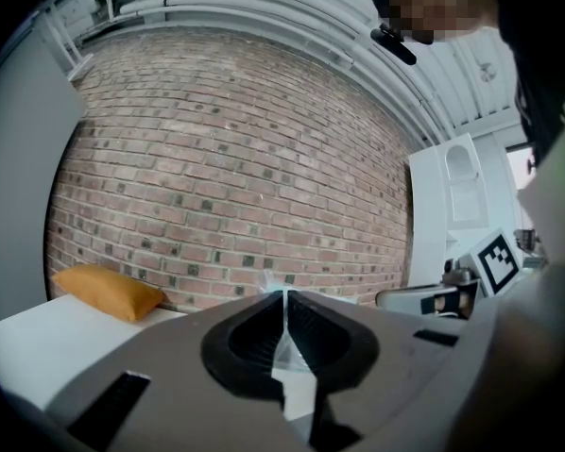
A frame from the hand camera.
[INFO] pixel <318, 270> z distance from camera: 0.624 m
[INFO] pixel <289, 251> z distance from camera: 0.579 m
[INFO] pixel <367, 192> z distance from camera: 0.766 m
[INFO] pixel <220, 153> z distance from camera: 0.495 m
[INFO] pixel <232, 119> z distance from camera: 0.512 m
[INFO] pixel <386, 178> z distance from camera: 0.861 m
